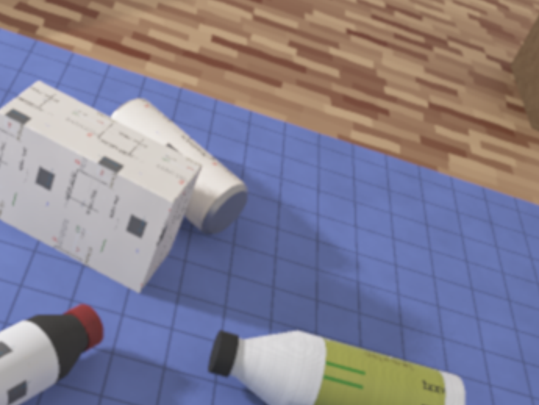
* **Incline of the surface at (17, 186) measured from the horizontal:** 90 deg
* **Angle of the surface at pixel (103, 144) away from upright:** 90 deg
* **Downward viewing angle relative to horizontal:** 36 deg
